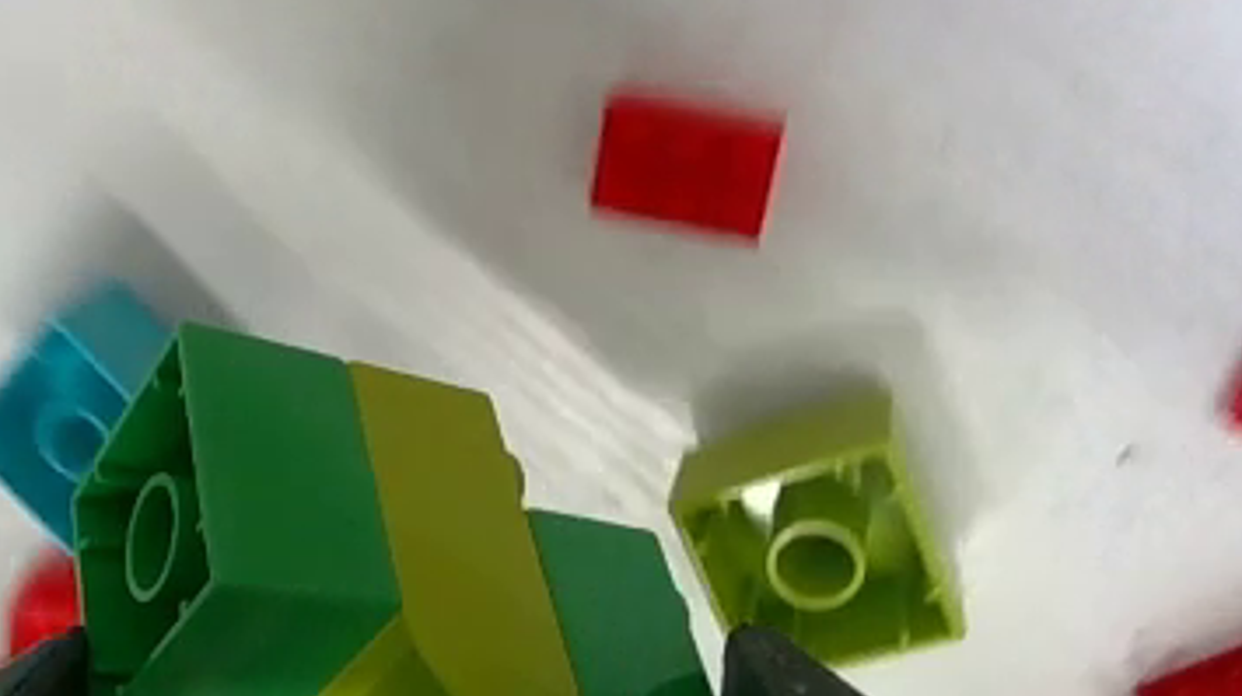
In this photo, which way should my eyes move to go from the green brick at x=844, y=575 to the cyan lego at x=43, y=421, right or left?
left
Does the green brick at x=844, y=575 appear somewhere other than right of the photo's centre?
no
